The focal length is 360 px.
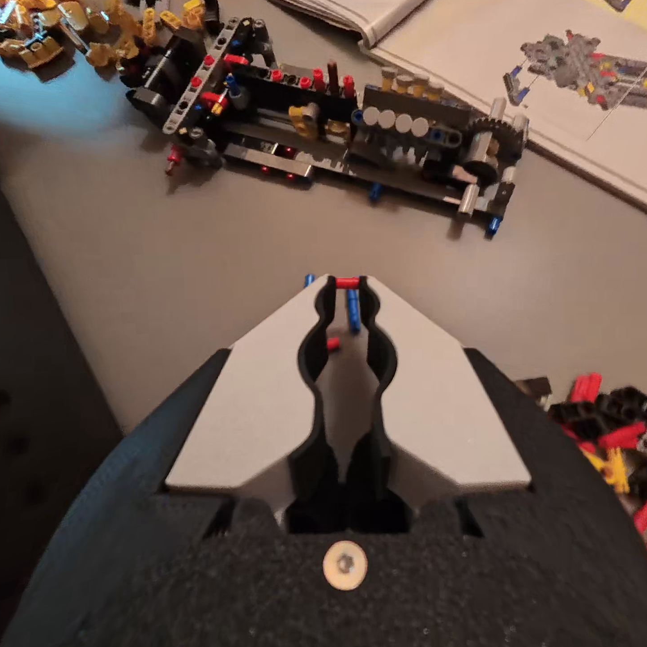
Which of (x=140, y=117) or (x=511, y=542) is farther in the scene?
(x=140, y=117)

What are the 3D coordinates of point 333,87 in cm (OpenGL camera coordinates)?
(0.6, 11.6, -17.6)

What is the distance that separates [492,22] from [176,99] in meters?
0.207

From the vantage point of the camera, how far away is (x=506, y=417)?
73 millimetres

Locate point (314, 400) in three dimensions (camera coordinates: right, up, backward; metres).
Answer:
(-0.001, -0.017, -0.081)

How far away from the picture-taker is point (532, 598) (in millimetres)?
45

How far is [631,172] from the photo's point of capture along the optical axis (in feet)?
0.579

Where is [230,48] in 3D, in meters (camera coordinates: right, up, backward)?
(-0.052, 0.159, -0.212)

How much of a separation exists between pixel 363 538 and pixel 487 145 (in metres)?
0.184

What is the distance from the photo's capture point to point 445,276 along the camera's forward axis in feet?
0.577

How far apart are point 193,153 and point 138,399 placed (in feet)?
0.444

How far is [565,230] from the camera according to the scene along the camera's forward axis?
174 millimetres

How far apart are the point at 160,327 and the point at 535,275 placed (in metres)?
0.188

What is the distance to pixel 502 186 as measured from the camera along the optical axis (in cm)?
16.7

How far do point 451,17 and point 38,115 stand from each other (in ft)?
0.912

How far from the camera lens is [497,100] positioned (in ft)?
0.603

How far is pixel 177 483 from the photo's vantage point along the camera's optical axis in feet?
0.219

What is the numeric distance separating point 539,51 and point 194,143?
215 millimetres

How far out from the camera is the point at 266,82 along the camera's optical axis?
189 millimetres
